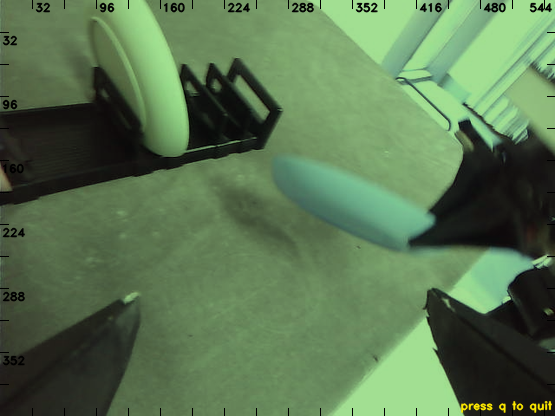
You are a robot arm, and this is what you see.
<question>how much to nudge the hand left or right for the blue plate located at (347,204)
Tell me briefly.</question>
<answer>6.3 centimeters right, more or less.</answer>
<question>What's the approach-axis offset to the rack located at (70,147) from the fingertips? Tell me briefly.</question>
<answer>Approx. 35.2 centimeters.</answer>
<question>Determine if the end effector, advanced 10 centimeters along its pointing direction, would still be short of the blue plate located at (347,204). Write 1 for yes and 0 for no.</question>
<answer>1</answer>
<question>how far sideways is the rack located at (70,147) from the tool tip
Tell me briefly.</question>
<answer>Around 25.0 centimeters left.</answer>
